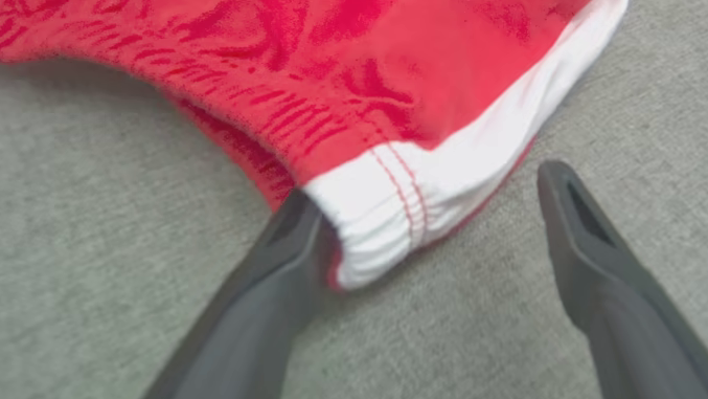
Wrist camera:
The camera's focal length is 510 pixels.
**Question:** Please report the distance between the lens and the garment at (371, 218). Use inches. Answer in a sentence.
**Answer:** The depth is 3.8 in.

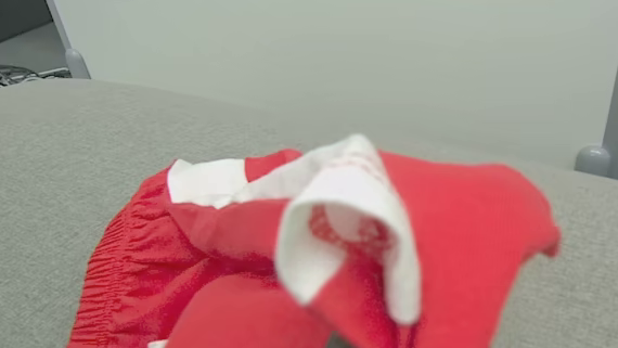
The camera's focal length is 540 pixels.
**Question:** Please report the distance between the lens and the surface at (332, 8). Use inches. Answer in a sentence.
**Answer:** The depth is 27.9 in.

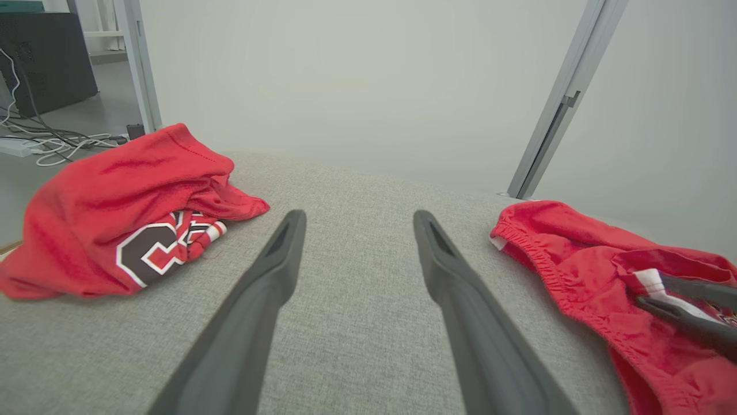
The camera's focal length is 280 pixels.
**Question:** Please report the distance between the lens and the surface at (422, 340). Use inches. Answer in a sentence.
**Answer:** The depth is 7.7 in.

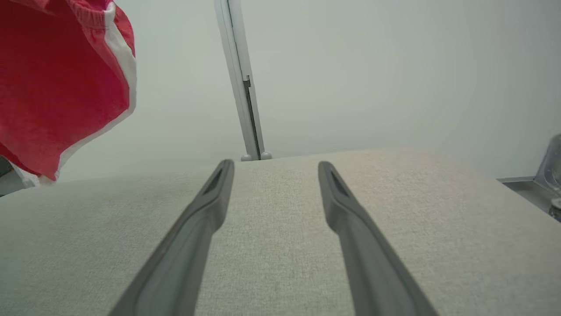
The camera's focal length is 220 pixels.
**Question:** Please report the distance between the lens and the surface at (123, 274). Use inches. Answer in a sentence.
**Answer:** The depth is 8.9 in.

